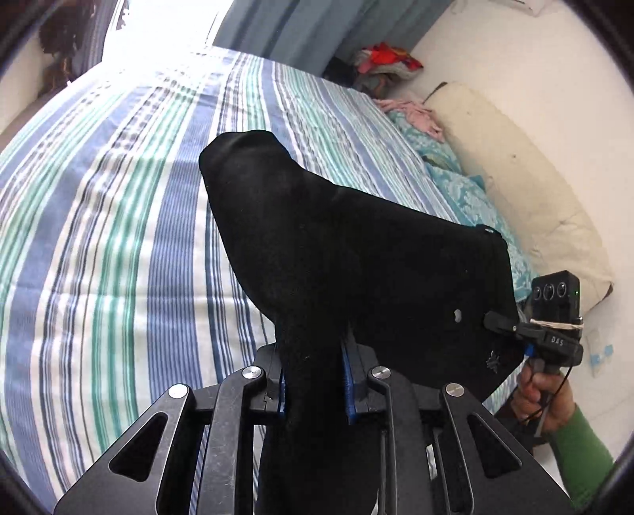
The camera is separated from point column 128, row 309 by 19.6 centimeters.
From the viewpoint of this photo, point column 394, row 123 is 125.3 centimeters away.
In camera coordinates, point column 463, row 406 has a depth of 5.7 centimeters.
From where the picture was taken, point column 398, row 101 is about 128.6 centimeters away.
